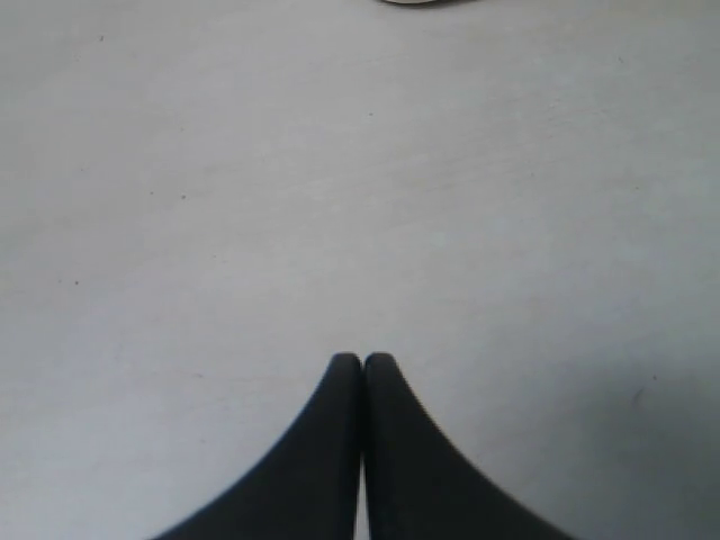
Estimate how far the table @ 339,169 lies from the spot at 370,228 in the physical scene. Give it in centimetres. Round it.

approx 4 centimetres

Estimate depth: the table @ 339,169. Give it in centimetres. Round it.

Estimated at 27 centimetres.

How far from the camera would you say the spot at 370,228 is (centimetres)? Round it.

Its depth is about 25 centimetres.

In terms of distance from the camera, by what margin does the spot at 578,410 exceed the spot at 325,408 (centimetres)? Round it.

12 centimetres more distance.

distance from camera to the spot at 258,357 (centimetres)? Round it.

I'd estimate 23 centimetres.

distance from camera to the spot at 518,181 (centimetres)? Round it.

Roughly 26 centimetres from the viewpoint.

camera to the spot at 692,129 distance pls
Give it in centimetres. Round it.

Depth: 27 centimetres.

